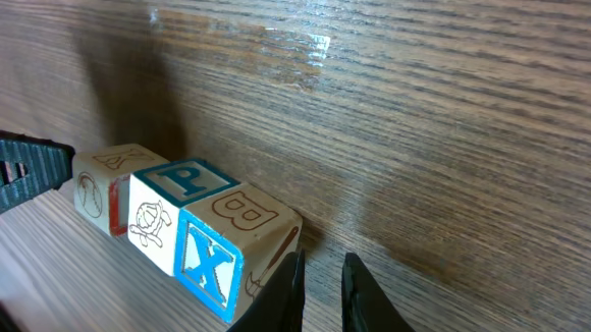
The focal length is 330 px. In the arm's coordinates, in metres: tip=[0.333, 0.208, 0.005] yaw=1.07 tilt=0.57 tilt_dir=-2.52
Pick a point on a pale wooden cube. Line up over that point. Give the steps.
Pale wooden cube: at (103, 168)
Spot straight below the gripper: (348, 244)
Error right in the picture ≈ -0.104 m
Error up in the picture ≈ 0.017 m
Picture right, in the arm's axes = (cos(yaw), sin(yaw)) = (cos(1.07), sin(1.07)) = (0.480, 0.877)
Picture up, in the arm's axes = (-sin(yaw), cos(yaw)) = (-0.877, 0.480)
Move = error right * picture right + error up * picture up = -0.104 * (0.480, 0.877) + 0.017 * (-0.877, 0.480) = (-0.065, -0.083) m
New position = tip + move = (0.333, 0.208) + (-0.065, -0.083) = (0.268, 0.125) m
Length of the move = sqrt((-0.065)^2 + (-0.083)^2) = 0.105 m
Lined up already (within 0.02 m)? 0.105 >= 0.02, so no
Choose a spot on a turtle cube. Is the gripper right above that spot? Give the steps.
Turtle cube: at (175, 184)
Spot straight below the gripper: (348, 244)
Error right in the picture ≈ -0.060 m
Error up in the picture ≈ 0.016 m
Picture right, in the arm's axes = (cos(yaw), sin(yaw)) = (cos(1.07), sin(1.07)) = (0.480, 0.877)
Picture up, in the arm's axes = (-sin(yaw), cos(yaw)) = (-0.877, 0.480)
Move = error right * picture right + error up * picture up = -0.060 * (0.480, 0.877) + 0.016 * (-0.877, 0.480) = (-0.043, -0.045) m
New position = tip + move = (0.333, 0.208) + (-0.043, -0.045) = (0.290, 0.163) m
Length of the move = sqrt((-0.043)^2 + (-0.045)^2) = 0.062 m
Lined up (within 0.02 m)? 0.062 >= 0.02, so no
